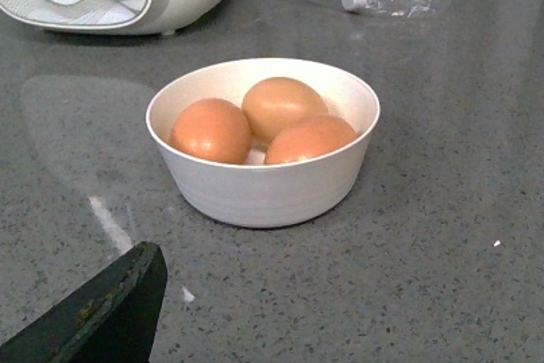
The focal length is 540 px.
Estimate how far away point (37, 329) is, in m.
0.074
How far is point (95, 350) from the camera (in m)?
0.077
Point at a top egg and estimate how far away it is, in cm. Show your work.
Position in the image: (280, 101)
Edges: (249, 121), (310, 87)
Size in pixels = sqrt((310 - 249)^2 + (121 - 87)^2) = 70 px
True size: about 3.9 cm
Depth = focal length * true size / size in pixels = 540 * 3.9 / 70 = 30.1 cm
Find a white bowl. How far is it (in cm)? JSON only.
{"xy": [258, 196], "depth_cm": 24.2}
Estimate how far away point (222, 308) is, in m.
0.223
